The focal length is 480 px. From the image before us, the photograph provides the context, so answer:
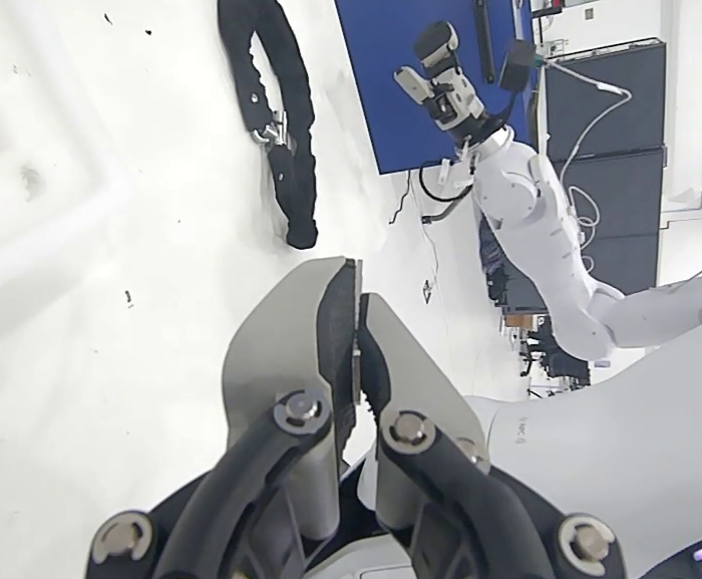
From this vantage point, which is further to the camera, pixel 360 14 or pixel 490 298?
pixel 490 298

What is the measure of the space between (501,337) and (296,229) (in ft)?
15.855

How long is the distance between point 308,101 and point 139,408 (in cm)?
35.8

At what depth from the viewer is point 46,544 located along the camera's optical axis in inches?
10.15

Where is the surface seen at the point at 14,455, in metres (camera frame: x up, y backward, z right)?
(-0.087, -0.248, -0.178)

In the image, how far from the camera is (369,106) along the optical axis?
92.0 cm

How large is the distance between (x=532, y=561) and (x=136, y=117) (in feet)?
1.195

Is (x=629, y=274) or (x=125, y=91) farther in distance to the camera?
(x=629, y=274)

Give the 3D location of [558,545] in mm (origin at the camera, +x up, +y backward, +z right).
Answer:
(-39, -70, 31)

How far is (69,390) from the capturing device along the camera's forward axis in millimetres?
280

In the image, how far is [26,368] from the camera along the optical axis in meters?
0.259

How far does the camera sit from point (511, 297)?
179.29 inches

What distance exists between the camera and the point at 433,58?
0.610 meters

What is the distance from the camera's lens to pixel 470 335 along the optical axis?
405.2cm

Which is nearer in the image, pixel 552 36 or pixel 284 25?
pixel 284 25

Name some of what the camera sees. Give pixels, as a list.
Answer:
- chain lock [278,104]

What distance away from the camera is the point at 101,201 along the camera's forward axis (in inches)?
10.41

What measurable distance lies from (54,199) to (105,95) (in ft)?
0.362
